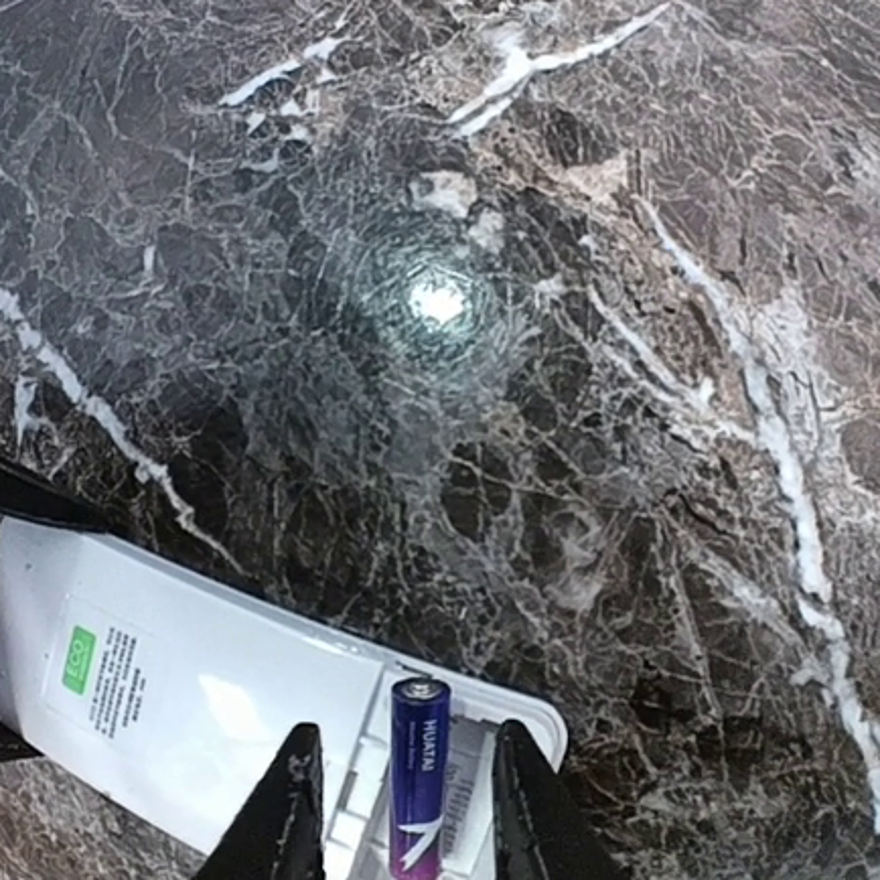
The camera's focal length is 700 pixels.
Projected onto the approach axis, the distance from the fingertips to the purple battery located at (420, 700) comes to 1.4 centimeters.
